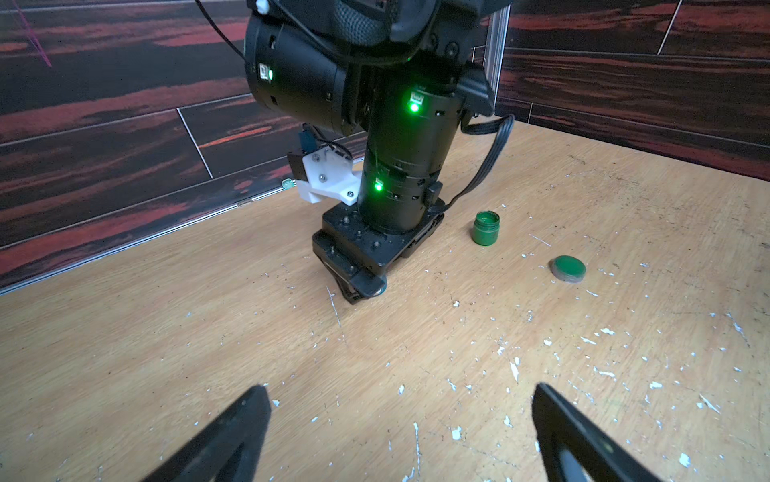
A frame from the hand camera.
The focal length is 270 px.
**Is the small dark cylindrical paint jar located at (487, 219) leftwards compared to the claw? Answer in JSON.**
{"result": false}

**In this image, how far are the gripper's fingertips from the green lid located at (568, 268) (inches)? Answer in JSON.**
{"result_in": 11.5}

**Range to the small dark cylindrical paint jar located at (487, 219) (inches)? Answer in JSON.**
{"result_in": 14.1}

